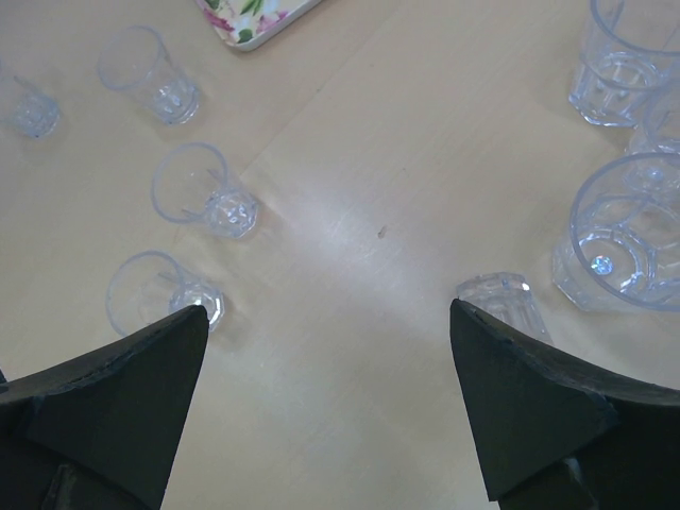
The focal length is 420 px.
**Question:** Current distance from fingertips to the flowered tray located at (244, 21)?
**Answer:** Roughly 39.0 cm.

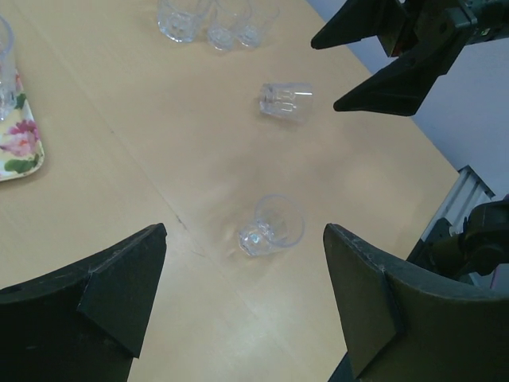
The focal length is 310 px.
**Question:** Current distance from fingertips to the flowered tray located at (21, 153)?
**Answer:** Roughly 30.6 cm.

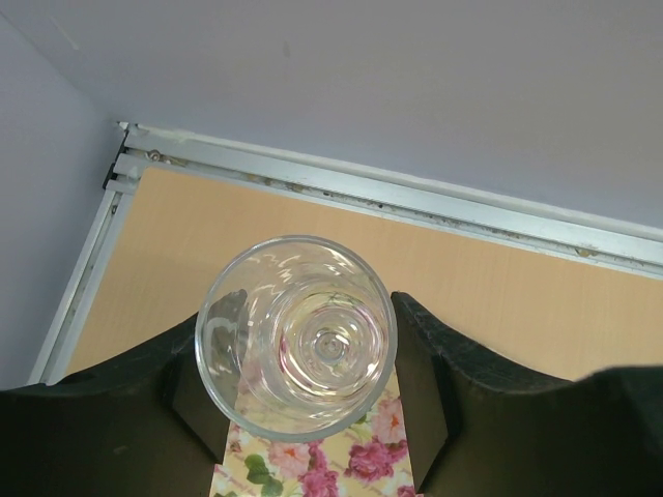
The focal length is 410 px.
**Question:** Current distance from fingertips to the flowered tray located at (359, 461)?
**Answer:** Roughly 21.3 cm.

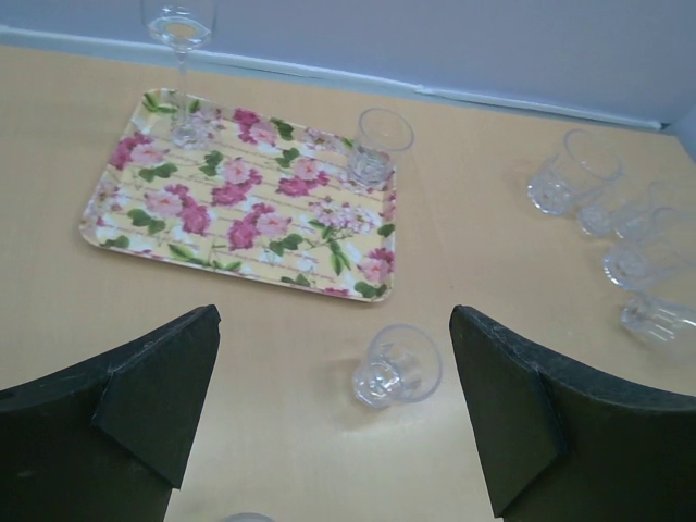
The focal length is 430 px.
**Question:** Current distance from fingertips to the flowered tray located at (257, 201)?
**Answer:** Roughly 32.4 cm.

